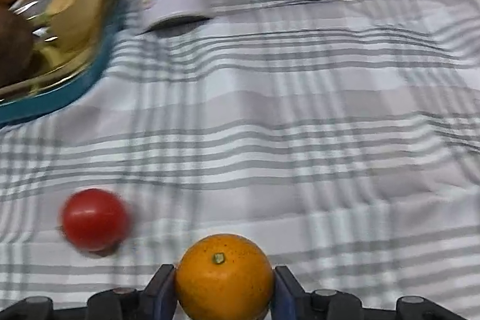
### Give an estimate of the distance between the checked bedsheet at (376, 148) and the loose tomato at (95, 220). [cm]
16.1 cm.

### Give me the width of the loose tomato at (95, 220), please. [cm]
3.5 cm.

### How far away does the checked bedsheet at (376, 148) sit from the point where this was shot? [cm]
22.3 cm.

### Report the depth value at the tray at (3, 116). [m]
0.266 m.

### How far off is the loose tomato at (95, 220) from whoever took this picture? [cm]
18.4 cm.

